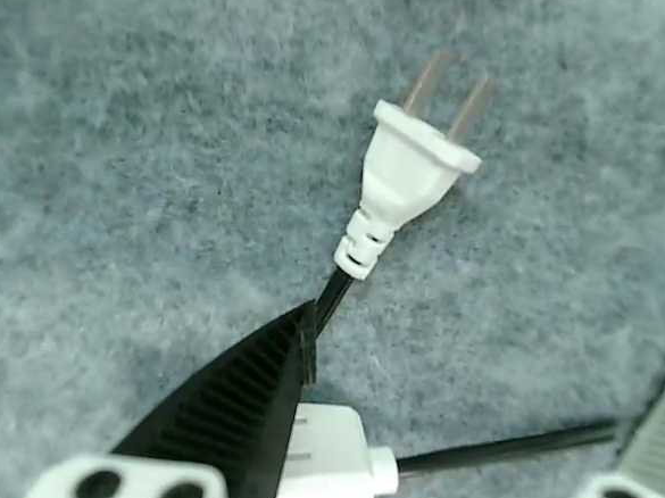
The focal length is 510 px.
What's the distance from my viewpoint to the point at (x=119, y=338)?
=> In camera coordinates, the point at (x=119, y=338) has a depth of 0.137 m.
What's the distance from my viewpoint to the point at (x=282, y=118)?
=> In camera coordinates, the point at (x=282, y=118) has a depth of 0.120 m.
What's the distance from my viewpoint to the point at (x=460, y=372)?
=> In camera coordinates, the point at (x=460, y=372) has a depth of 0.136 m.
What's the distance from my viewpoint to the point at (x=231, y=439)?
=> In camera coordinates, the point at (x=231, y=439) has a depth of 0.088 m.
